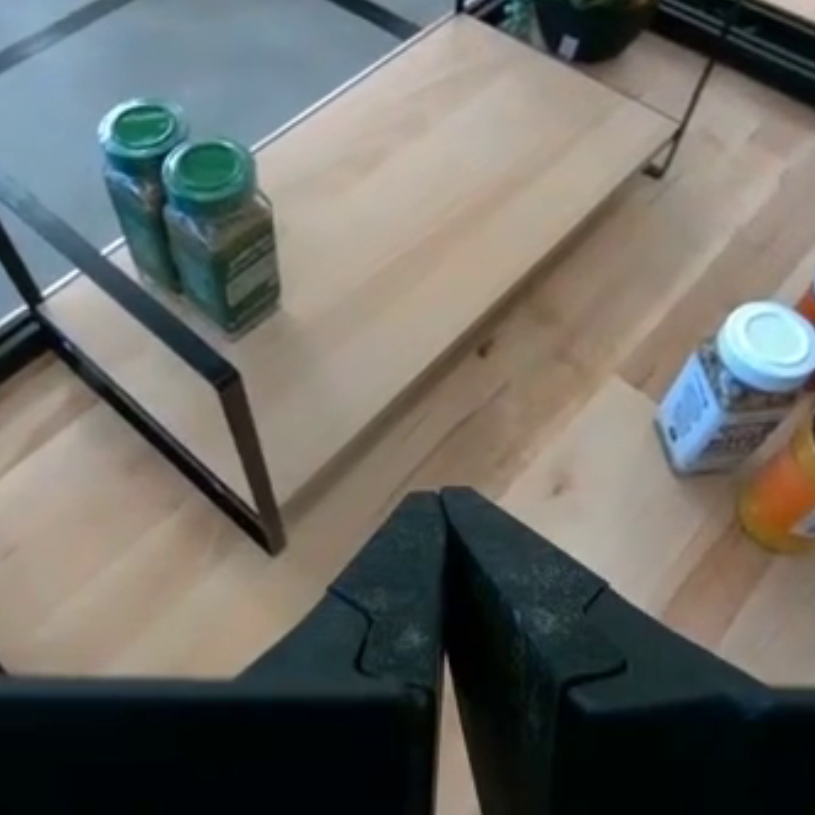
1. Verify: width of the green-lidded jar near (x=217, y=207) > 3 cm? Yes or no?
yes
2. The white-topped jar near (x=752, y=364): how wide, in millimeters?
53 mm
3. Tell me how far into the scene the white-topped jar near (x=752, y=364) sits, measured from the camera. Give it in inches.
14.6 in
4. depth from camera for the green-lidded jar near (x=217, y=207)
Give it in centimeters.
36.9 cm
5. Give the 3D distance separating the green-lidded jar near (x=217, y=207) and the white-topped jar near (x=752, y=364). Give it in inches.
10.3 in
